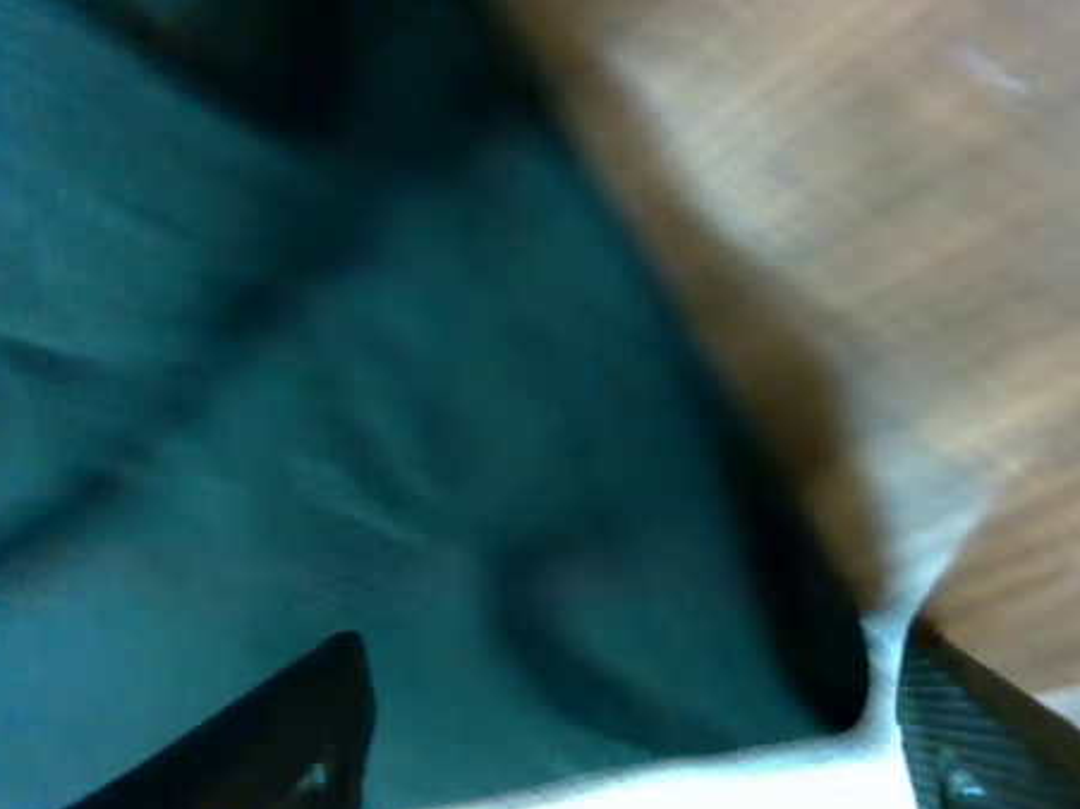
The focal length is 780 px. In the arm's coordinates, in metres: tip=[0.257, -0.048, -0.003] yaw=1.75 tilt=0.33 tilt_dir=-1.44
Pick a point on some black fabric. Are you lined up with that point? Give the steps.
Black fabric: pixel (312, 400)
Where the gripper would land: (675, 623)
Offset right in the picture ~ -0.050 m
Offset up in the picture ~ 0.026 m
Picture right, in the arm's axes = (cos(yaw), sin(yaw)) = (cos(1.75), sin(1.75)) = (-0.178, 0.984)
Picture up, in the arm's axes = (-sin(yaw), cos(yaw)) = (-0.984, -0.178)
Move = offset right * picture right + offset up * picture up = -0.050 * (-0.178, 0.984) + 0.026 * (-0.984, -0.178) = (-0.017, -0.054) m
Goal = tip + move = (0.257, -0.048) + (-0.017, -0.054) = (0.240, -0.102) m
Length of the move = sqrt((-0.017)**2 + (-0.054)**2) = 0.057 m
Lined up (within 0.02 m)? 0.057 >= 0.02, so no
